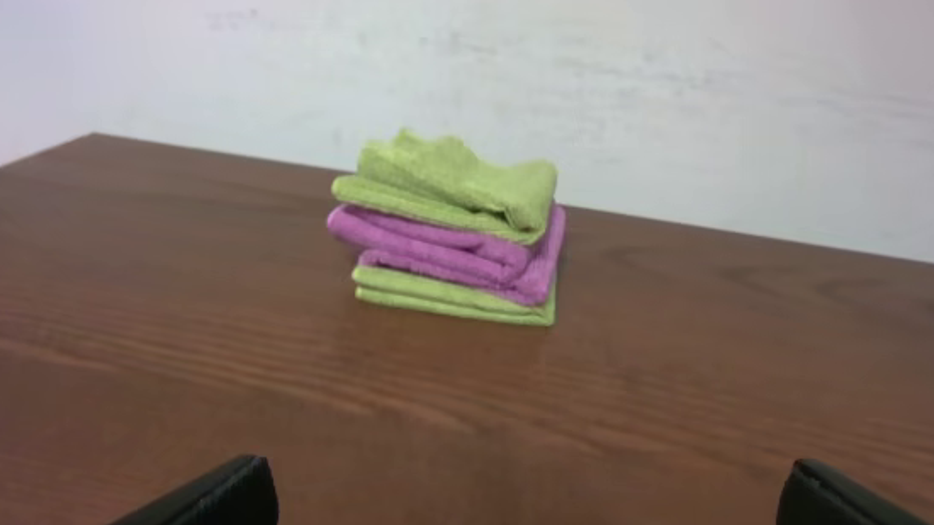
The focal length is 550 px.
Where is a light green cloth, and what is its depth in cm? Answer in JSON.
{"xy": [421, 179], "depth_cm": 38.8}
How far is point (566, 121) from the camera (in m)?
0.624
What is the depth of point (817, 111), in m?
0.580
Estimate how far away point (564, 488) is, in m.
0.300
